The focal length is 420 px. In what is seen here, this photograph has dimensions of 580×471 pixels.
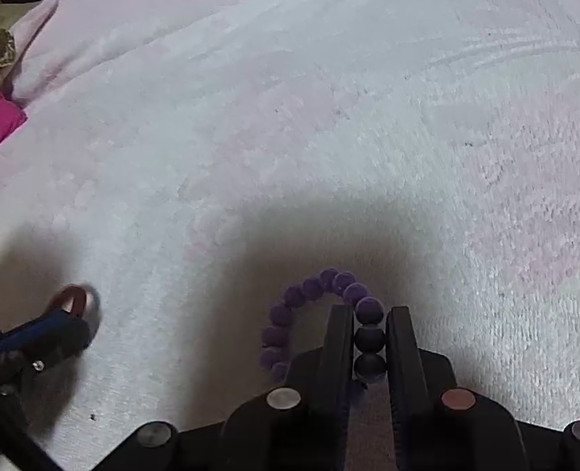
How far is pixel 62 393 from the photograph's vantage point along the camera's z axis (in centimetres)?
18.5

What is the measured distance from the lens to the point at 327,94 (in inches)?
9.76

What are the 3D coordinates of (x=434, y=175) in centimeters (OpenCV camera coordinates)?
(6.6, -2.8, 18.6)

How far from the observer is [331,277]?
16.5 centimetres

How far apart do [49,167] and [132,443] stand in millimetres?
326

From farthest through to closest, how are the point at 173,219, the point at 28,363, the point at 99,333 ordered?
the point at 173,219 → the point at 99,333 → the point at 28,363

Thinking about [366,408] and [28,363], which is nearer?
[366,408]

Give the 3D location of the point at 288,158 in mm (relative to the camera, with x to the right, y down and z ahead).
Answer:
(-1, -41, 224)

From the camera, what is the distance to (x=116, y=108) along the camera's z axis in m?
0.34

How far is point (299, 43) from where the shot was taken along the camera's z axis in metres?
0.30

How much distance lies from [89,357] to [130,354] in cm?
2.9

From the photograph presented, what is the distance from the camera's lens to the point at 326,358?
0.10 m

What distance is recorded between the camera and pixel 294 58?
29.1 centimetres

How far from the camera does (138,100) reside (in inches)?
13.23

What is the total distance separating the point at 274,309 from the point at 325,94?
0.14 metres

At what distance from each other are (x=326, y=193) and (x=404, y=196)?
38 mm

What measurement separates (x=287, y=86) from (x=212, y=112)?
5.5 centimetres

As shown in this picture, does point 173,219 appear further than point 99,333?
Yes

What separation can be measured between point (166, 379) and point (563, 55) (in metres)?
0.29

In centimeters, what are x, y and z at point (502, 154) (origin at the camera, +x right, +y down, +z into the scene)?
(10.0, -3.9, 18.0)

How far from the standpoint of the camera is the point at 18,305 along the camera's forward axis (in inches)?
9.31

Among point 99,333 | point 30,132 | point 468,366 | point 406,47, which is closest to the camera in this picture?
point 468,366

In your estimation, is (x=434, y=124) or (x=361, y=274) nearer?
(x=361, y=274)
